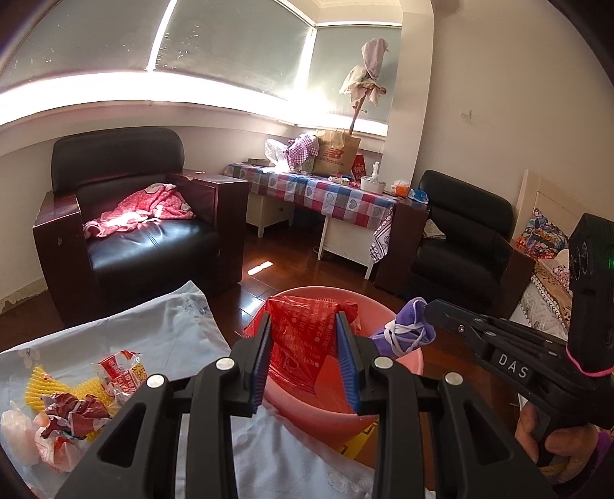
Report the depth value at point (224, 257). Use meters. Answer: 1.047 meters
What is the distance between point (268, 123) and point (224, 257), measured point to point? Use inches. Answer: 57.2 inches
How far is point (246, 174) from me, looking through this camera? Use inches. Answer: 66.5 inches
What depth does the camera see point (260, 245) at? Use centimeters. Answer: 171.9 centimeters
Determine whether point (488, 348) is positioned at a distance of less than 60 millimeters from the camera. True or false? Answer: false
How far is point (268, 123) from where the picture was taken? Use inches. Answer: 72.5 inches
